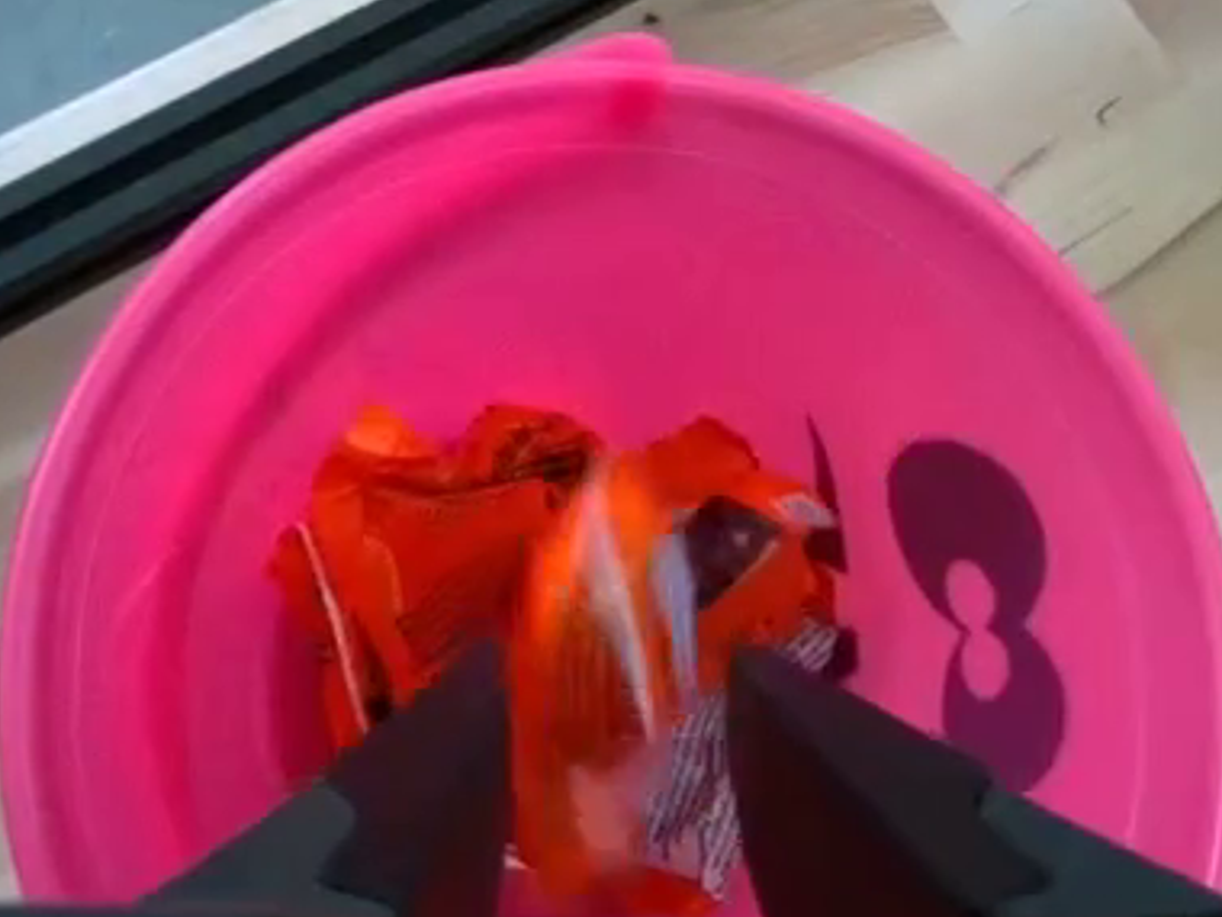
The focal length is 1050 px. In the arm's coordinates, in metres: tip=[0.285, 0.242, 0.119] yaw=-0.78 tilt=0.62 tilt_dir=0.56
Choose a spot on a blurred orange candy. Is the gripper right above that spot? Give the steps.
Blurred orange candy: pixel (599, 722)
Going straight down, the gripper lands at: (557, 709)
Error right in the picture ≈ 0.006 m
Error up in the picture ≈ -0.003 m
Picture right, in the arm's axes = (cos(yaw), sin(yaw)) = (cos(-0.78), sin(-0.78)) = (0.711, -0.703)
Picture up, in the arm's axes = (-sin(yaw), cos(yaw)) = (0.703, 0.711)
Move = error right × picture right + error up × picture up = 0.006 × (0.711, -0.703) + (-0.003) × (0.703, 0.711) = (0.002, -0.006) m
Target = tip + move = (0.285, 0.242) + (0.002, -0.006) = (0.287, 0.236) m
Length of the move = √(0.002² + (-0.006)²) = 0.006 m
Lined up (within 0.02 m)? 0.006 < 0.02, so yes
